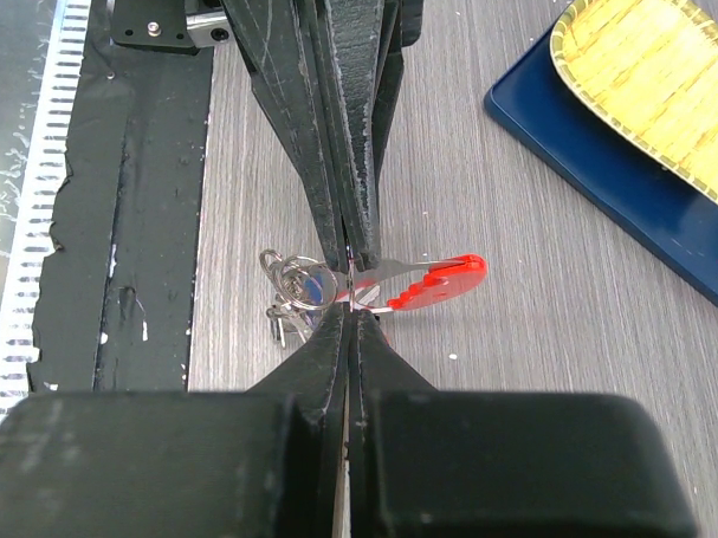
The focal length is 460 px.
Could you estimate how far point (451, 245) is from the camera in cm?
36.5

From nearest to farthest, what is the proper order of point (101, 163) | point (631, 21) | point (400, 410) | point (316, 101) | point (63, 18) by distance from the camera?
point (400, 410) → point (316, 101) → point (101, 163) → point (63, 18) → point (631, 21)

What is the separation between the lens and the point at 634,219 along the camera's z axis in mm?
389

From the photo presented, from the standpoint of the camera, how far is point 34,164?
0.337m

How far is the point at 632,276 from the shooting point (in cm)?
37.8

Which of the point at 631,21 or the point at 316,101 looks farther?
the point at 631,21

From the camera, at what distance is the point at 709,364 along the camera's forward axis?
0.367 m

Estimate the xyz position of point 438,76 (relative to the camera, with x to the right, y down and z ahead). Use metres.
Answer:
(0.069, -0.169, 0.402)

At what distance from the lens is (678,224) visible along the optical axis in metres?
0.394

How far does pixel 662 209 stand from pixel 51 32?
1.731 feet

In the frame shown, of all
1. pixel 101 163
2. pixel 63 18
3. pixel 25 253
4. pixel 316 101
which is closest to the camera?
pixel 316 101

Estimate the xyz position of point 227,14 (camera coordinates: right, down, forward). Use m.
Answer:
(-0.030, -0.059, 0.105)

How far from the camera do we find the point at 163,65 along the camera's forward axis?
14.58 inches

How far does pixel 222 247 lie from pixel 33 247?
13.1 centimetres

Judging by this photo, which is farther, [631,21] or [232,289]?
[631,21]

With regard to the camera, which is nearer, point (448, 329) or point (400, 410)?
point (400, 410)

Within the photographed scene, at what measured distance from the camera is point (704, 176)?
0.375m

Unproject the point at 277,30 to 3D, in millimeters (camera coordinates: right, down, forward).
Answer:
(-18, -54, 103)

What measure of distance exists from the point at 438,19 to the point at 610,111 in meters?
0.174

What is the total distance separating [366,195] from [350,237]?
0.042ft

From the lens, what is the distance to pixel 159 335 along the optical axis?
0.321 m

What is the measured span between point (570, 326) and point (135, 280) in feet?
1.076

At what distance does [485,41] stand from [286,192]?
0.234 meters
